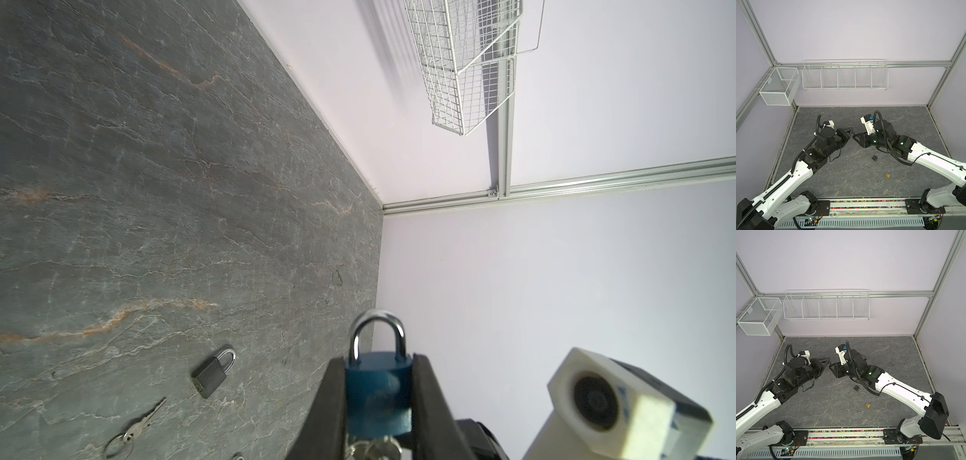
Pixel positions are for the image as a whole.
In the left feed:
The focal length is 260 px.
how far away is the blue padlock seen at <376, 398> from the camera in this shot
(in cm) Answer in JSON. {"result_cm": 7.9}
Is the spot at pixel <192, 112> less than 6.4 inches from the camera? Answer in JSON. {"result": false}
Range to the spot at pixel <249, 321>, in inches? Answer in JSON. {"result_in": 14.6}
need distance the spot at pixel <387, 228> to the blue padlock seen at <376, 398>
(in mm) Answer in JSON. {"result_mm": 828}
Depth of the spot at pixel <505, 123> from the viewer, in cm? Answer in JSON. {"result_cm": 56.1}
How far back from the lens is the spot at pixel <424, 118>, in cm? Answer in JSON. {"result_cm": 61.3}
